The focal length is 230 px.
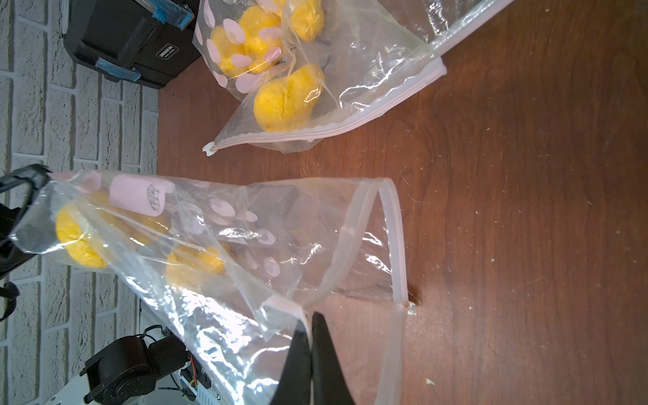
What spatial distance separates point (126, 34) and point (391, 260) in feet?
1.767

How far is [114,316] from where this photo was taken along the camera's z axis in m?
0.622

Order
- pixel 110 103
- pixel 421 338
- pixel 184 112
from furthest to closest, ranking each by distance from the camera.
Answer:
pixel 110 103, pixel 184 112, pixel 421 338

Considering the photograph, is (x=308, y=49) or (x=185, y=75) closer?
(x=308, y=49)

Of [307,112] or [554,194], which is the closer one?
[554,194]

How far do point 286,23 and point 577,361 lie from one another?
35.3cm

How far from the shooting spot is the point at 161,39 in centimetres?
40.1

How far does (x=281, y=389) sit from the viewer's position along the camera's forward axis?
0.187ft

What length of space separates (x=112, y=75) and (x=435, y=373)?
737 mm

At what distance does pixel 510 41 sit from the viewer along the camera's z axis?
173 mm

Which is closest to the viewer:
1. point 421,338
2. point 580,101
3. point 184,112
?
point 580,101

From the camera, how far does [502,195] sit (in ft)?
0.575

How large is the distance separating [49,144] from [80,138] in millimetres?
54

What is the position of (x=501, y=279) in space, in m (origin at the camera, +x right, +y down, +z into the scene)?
(0.146, 0.058, 0.175)

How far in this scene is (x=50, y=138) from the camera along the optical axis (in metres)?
0.523

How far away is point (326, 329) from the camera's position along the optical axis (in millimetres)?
76

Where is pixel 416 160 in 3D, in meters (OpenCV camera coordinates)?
(0.096, -0.033, 0.212)

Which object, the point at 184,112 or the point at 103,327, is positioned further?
the point at 103,327

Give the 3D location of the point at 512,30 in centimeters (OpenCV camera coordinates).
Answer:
(15.2, -11.9, 17.2)

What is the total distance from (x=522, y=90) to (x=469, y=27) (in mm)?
59

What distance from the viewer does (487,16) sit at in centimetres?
16.1

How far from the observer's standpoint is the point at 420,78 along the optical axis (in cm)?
17.0

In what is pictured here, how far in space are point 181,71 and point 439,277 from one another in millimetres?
598
